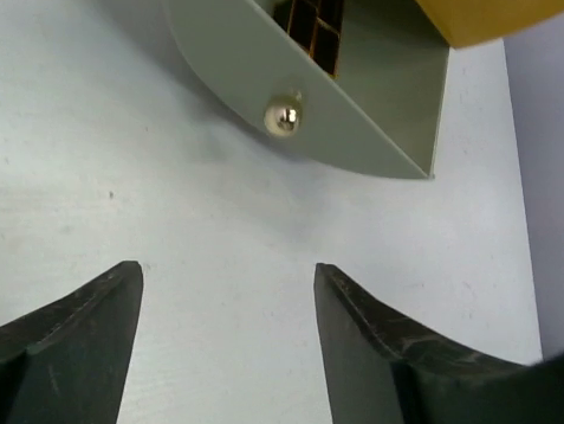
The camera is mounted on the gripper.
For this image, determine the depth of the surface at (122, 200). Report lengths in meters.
About 0.249 meters.

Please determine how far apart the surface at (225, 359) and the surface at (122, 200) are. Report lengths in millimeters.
About 119 millimeters.

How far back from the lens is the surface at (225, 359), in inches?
About 11.4 inches.

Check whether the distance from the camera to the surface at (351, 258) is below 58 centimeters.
Yes.

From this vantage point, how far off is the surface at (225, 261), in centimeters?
About 29.8 centimeters.

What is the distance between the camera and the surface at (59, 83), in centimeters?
About 23.1 centimeters.

